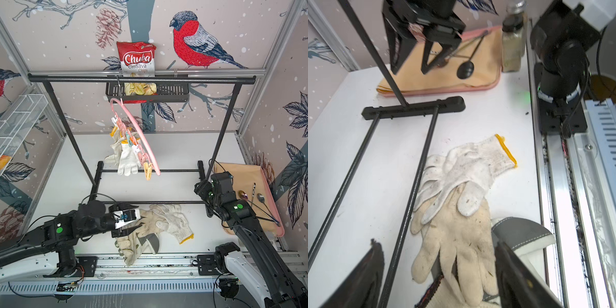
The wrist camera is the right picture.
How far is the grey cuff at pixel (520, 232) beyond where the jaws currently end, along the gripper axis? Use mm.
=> Roughly 99 mm.
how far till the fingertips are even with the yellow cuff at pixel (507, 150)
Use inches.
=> 9.1 in or so.
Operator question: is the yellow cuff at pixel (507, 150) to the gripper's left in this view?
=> no
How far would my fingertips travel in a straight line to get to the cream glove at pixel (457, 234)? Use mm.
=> 176 mm.
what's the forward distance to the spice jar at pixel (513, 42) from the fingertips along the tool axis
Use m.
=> About 0.384 m along the axis.
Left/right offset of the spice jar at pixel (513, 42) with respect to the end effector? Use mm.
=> For the spice jar at pixel (513, 42): 171 mm to the right.
